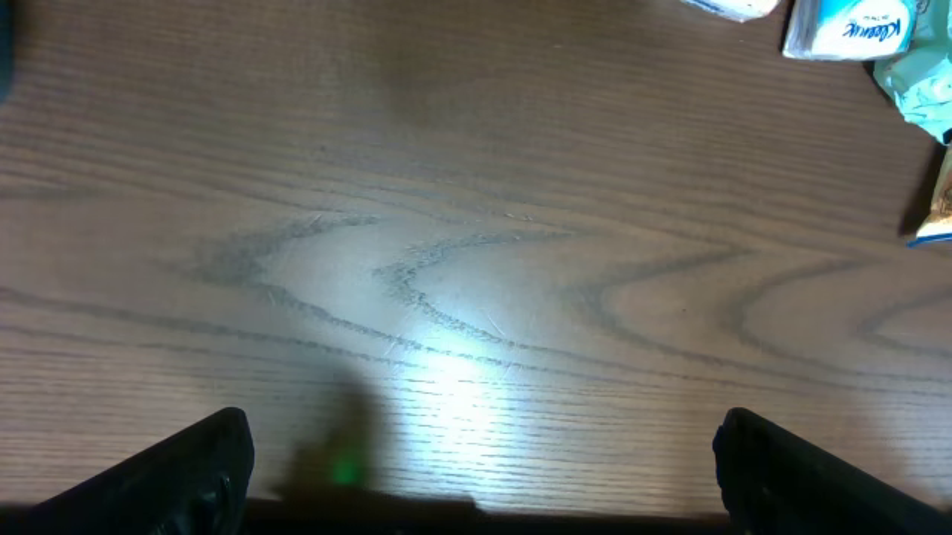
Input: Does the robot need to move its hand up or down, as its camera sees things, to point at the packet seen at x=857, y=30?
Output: Up
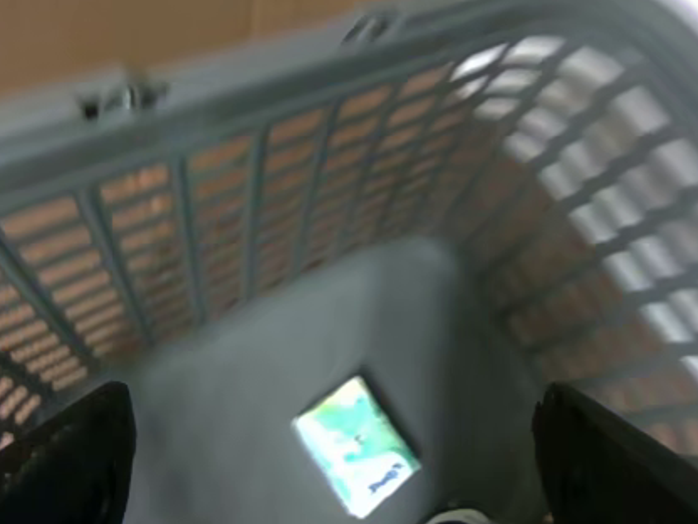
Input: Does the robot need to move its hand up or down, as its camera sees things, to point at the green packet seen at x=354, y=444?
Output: Down
